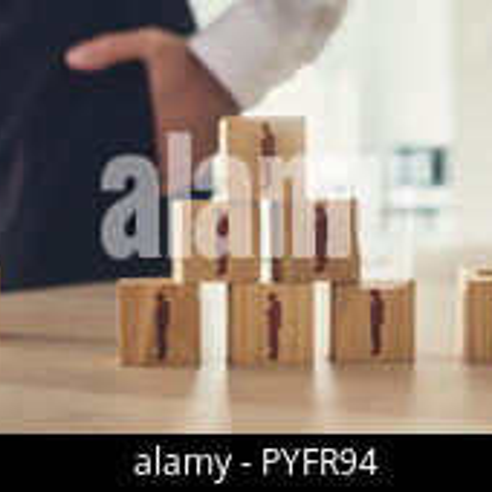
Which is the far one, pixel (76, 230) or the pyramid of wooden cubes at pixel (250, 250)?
pixel (76, 230)
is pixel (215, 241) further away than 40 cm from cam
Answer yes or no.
Yes.
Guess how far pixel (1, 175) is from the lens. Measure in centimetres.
117.1
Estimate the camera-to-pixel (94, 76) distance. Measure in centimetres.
116.8
